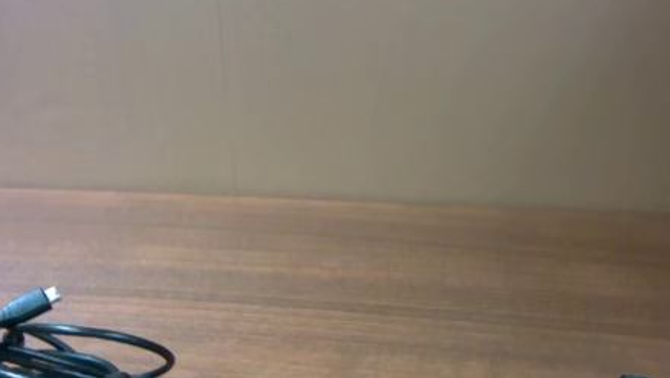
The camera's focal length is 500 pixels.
1. From this vantage point, how far off is pixel <514, 6> (cm)? Just the number.
52.0
2. From this vantage point, how far off is pixel <614, 325> (cm)? Just the number.
38.4
3. From this vantage point, how far off is pixel <496, 25> (cm)? Just the number.
53.1
4. From this vantage point, how far off is pixel <511, 273> (cm)? Just the number.
46.1
5. From this vantage point, how far off is pixel <188, 26> (cm)? Just the number.
59.0
6. From this vantage point, how far off is pixel <514, 92> (cm)? Just the number.
55.4
